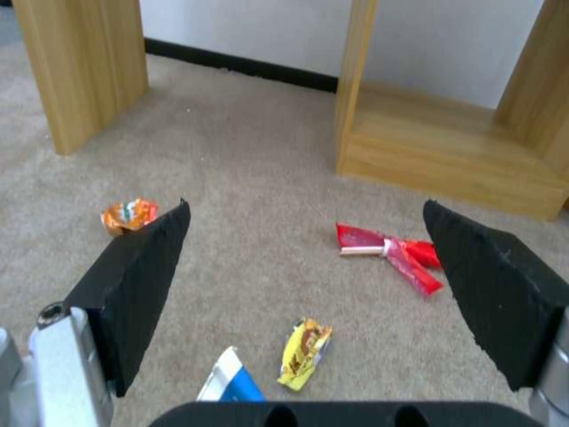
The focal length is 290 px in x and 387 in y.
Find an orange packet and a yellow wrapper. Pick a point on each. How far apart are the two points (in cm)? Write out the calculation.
Orange packet: pixel (123, 218), depth: about 52.4 cm
Yellow wrapper: pixel (305, 347), depth: about 42.9 cm
Gap across the image: about 35.5 cm
Depth gap = 52.4 - 42.9 = 9.5 cm
Total distance = sqrt(gap across the image^2 + depth gap^2) = sqrt(35.5^2 + 9.5^2) = 36.7 cm
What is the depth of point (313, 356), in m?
0.415
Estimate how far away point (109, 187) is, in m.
0.633
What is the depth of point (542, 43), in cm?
82.8
